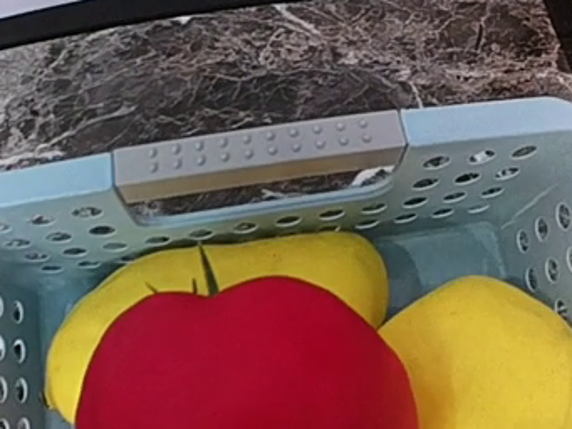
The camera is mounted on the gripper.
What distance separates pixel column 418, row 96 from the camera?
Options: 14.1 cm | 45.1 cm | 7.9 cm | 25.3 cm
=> 25.3 cm
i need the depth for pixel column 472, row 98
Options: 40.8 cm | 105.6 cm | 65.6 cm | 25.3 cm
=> 25.3 cm
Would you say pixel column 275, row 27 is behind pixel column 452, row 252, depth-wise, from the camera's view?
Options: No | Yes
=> Yes
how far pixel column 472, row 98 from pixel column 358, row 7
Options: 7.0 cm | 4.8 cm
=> 7.0 cm
